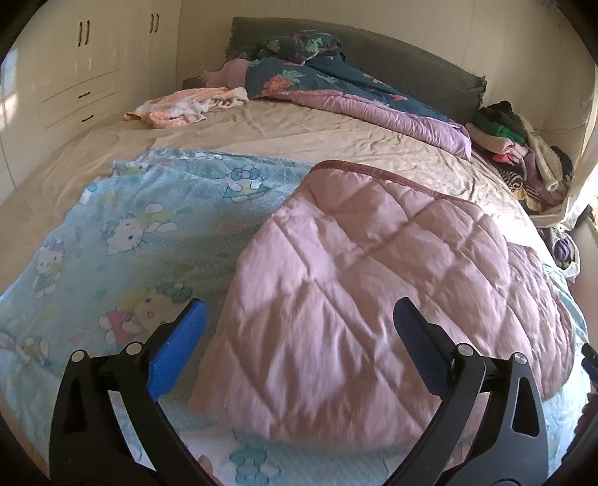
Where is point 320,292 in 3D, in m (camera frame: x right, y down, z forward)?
(0.015, 0.036, 0.150)

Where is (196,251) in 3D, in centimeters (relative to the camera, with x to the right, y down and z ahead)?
(-12.5, 1.6, 26.3)

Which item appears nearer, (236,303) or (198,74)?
(236,303)

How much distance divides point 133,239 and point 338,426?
31.6cm

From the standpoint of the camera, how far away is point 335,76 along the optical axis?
0.976 meters

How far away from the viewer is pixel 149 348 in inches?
2.50

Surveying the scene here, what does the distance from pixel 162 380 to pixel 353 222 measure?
210mm

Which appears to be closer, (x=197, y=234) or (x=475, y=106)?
(x=197, y=234)

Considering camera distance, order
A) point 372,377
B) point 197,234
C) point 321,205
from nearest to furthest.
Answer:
point 372,377 < point 321,205 < point 197,234

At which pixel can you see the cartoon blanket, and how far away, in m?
[123, 232], 0.263 m

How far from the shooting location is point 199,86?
4.015ft

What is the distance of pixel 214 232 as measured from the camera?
0.291 meters

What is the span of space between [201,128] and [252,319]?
0.660 metres

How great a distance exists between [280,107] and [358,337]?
98.0 cm

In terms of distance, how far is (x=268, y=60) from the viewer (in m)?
0.960

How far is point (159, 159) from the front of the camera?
1.343 ft

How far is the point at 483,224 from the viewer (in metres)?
0.213

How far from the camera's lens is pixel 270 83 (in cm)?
90.5
